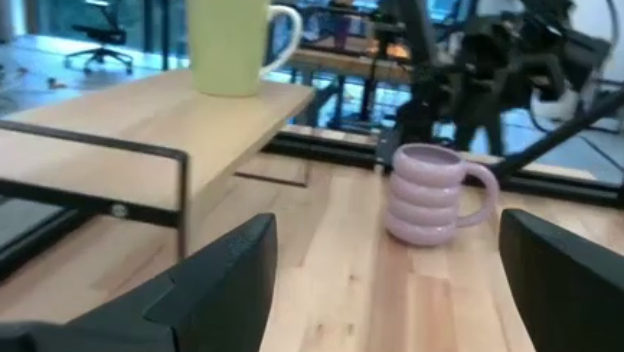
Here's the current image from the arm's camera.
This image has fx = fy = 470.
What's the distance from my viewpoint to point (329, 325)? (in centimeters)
Roughly 41.6 cm.
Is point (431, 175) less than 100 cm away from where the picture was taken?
Yes.
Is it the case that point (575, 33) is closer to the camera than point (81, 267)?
No.
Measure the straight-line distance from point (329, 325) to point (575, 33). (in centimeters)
Roughly 49.4 cm.
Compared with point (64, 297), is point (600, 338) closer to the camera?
Yes.
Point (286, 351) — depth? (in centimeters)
Roughly 38.4 cm.
